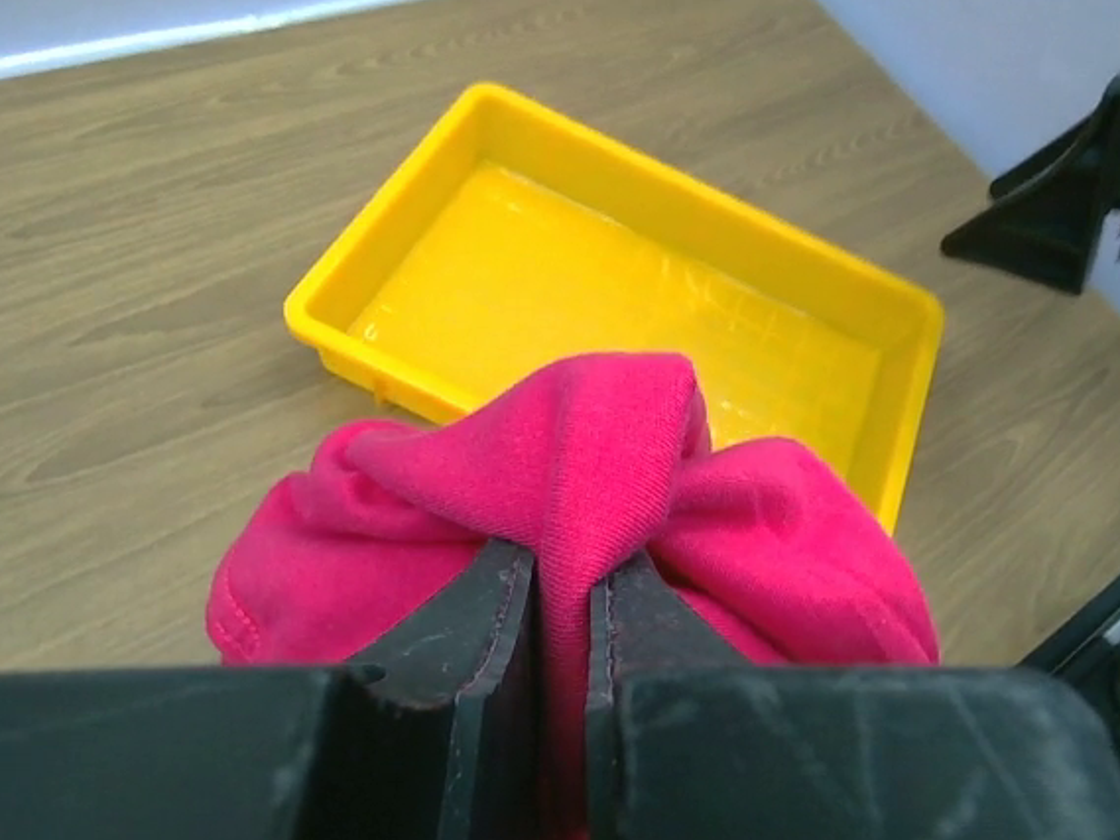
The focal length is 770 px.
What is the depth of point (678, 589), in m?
0.126
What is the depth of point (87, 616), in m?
0.395
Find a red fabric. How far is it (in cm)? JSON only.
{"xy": [587, 465], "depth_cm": 11.6}
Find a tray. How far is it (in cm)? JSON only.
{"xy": [526, 242], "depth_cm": 56.4}
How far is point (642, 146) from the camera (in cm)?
63.9
